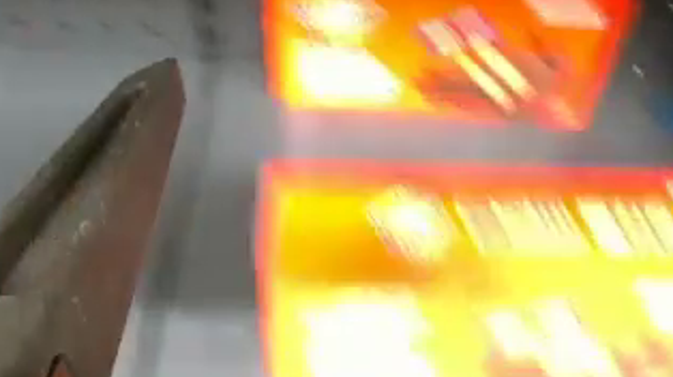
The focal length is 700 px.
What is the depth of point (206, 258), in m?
0.341
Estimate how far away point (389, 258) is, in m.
0.240
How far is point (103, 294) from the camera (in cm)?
8.9
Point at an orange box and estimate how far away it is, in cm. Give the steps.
Position in the image: (455, 22)
Edge pixels: (263, 8), (622, 36)
Size in pixels = sqrt((622 - 263)^2 + (36 - 8)^2) = 360 px
Physical size: about 19.3 cm
Depth = focal length * physical size / size in pixels = 700 * 19.3 / 360 = 37.5 cm
